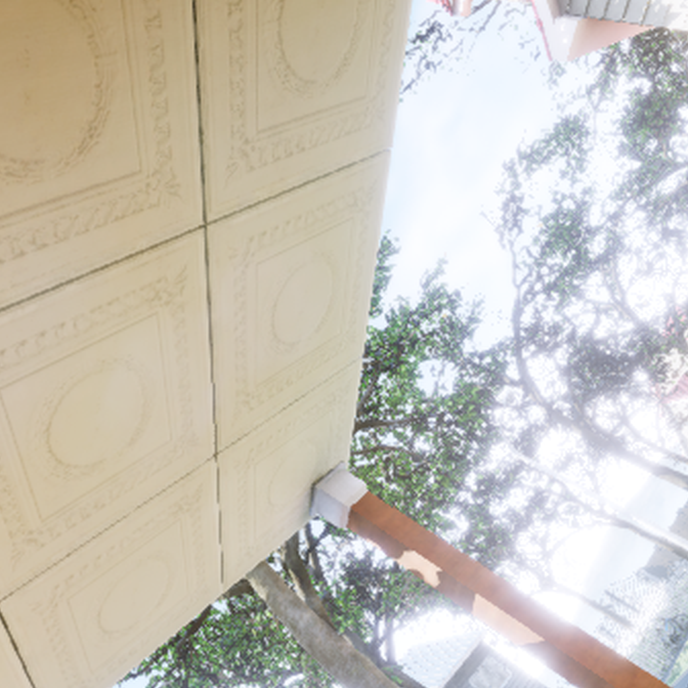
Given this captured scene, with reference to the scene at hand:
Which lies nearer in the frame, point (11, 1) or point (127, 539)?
point (11, 1)

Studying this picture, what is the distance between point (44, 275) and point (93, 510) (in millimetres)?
915

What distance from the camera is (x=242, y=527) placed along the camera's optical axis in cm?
306

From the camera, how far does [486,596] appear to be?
305 centimetres

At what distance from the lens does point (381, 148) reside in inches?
106

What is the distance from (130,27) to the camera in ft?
5.31

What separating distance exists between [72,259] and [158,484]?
1.02 m

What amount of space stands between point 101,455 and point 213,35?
1.30m

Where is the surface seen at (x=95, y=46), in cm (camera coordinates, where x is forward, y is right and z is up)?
(156, -59, 69)

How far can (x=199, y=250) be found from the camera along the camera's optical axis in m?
2.10

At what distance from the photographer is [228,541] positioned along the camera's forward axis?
3.00 meters

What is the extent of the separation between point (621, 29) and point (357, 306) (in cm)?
1005

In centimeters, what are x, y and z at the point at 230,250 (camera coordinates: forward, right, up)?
(221, -40, 30)

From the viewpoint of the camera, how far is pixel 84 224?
1709 mm

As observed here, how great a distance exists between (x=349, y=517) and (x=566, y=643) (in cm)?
117

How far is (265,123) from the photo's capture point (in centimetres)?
212

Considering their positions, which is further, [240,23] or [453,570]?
[453,570]

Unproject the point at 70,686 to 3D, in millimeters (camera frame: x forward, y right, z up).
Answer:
(2454, -1143, -1430)

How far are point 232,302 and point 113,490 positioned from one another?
0.79m

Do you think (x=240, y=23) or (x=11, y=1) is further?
(x=240, y=23)

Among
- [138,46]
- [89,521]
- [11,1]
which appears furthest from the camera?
[89,521]

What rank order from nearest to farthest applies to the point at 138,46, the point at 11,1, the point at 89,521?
the point at 11,1
the point at 138,46
the point at 89,521

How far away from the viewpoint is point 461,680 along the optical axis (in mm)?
31267
